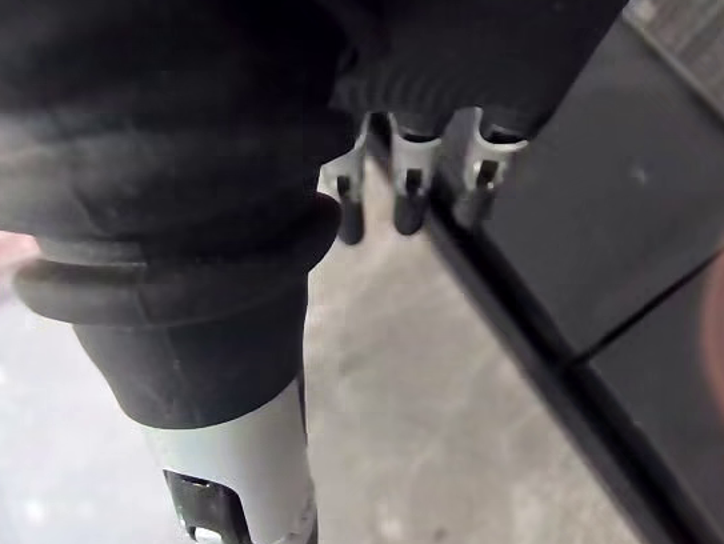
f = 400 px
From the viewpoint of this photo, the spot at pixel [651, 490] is 0.21 m away.
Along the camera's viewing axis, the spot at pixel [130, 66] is 0.04 m out.
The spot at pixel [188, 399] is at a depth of 0.06 m.
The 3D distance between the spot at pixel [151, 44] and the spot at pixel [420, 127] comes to 0.10 m.
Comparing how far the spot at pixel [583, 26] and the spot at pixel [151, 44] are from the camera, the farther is the spot at pixel [583, 26].
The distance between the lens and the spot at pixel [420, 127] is 0.13 m.
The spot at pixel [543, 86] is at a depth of 0.08 m.
